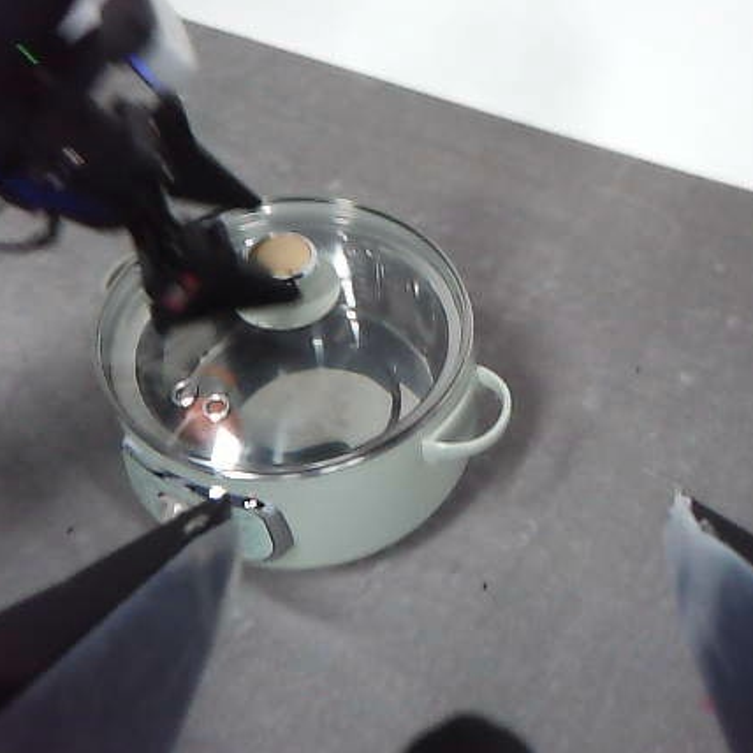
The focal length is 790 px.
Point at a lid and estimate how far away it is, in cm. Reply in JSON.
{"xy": [307, 384], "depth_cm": 62.1}
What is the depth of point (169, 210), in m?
0.441
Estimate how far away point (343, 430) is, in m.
0.579
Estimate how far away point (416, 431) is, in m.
0.472
